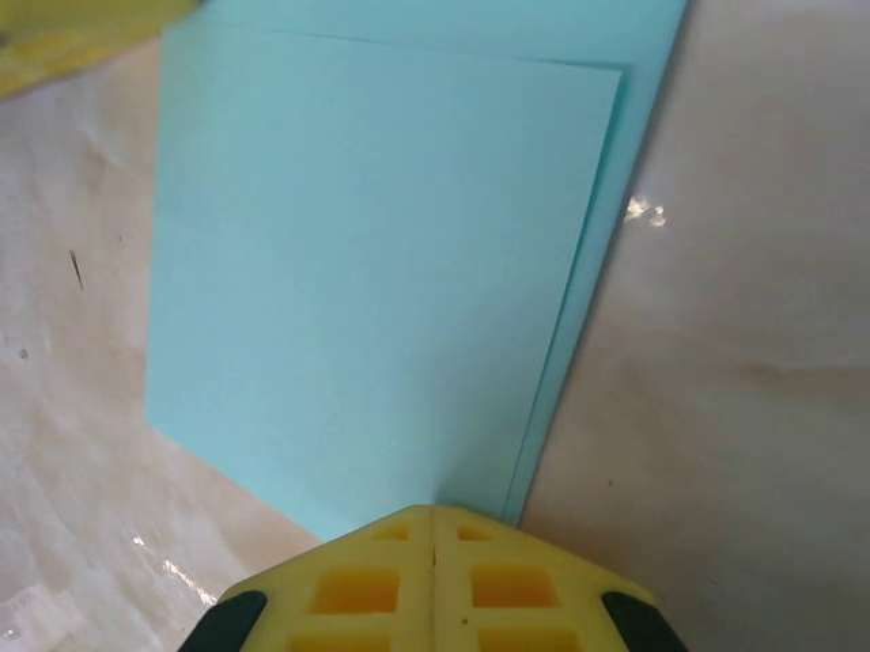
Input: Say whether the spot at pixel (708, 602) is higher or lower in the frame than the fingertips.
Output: Lower
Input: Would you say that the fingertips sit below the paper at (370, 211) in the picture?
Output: Yes
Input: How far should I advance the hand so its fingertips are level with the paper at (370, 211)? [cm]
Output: 1.9 centimeters
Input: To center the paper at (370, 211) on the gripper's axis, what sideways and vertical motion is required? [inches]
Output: Left by 0.4 inches, up by 2.1 inches
